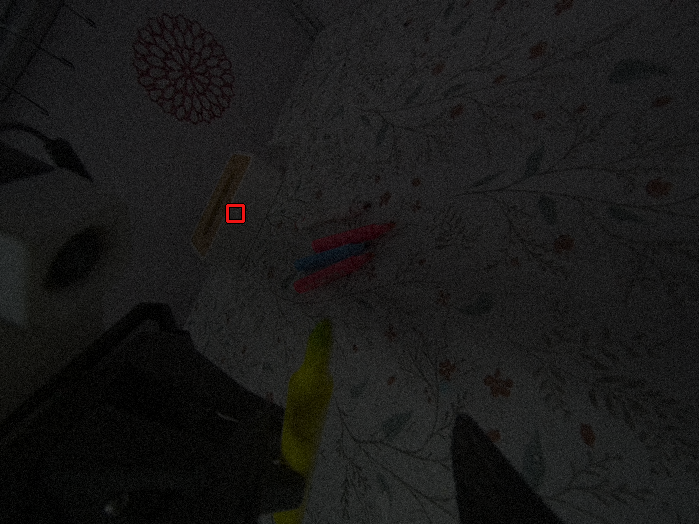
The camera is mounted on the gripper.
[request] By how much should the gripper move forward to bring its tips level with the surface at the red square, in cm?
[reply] 39.5 cm.
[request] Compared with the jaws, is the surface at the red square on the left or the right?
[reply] Left.
